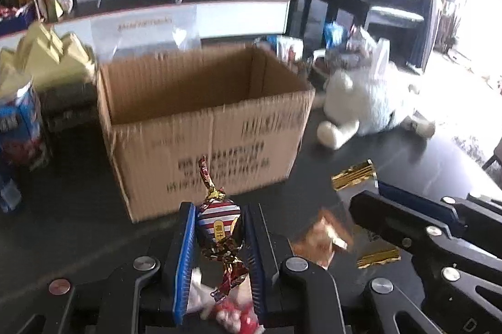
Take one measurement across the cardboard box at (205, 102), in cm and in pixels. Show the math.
Actual size: about 20.4 cm
Edge pixels: (191, 49), (229, 193)
Apparent size = sqrt((229 - 191)^2 + (193 - 49)^2) = 149 px
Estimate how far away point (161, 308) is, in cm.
6.7
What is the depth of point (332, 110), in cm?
51.4
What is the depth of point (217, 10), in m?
1.389
